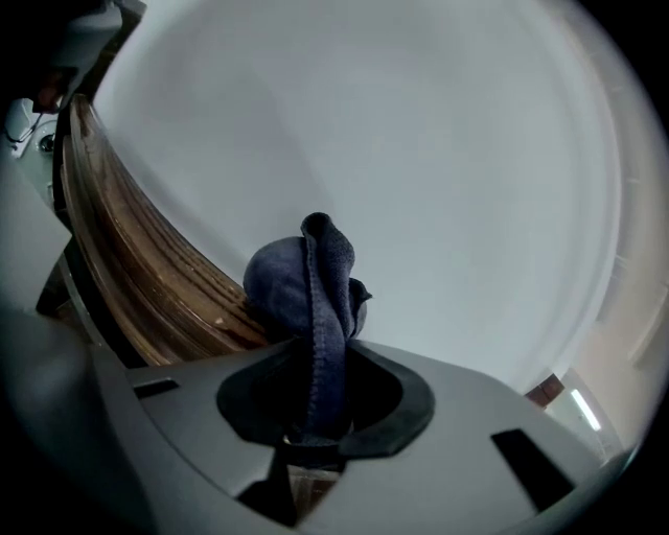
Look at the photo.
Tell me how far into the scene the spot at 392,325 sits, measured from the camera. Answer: Looks like 21.6 centimeters.
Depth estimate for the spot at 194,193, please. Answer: Looks like 15.8 centimeters.
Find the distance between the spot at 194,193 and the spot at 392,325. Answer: Roughly 33.2 centimeters in a straight line.
